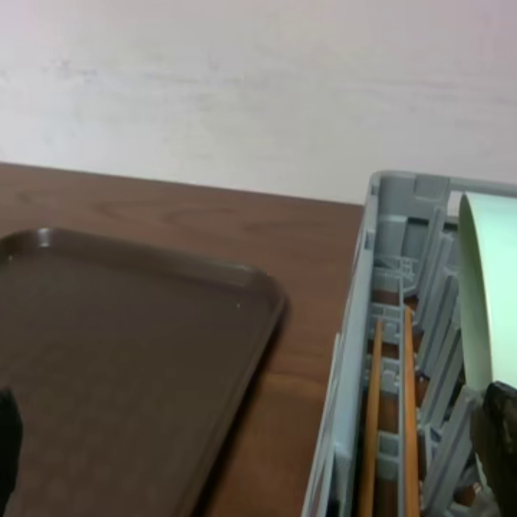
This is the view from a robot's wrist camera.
**Question:** Do you know how far the fingertips are from the wooden chopstick seen at (x=369, y=444)? Tell me briefly.
**Answer:** The wooden chopstick seen at (x=369, y=444) sits 0.200 metres from the gripper's fingertips.

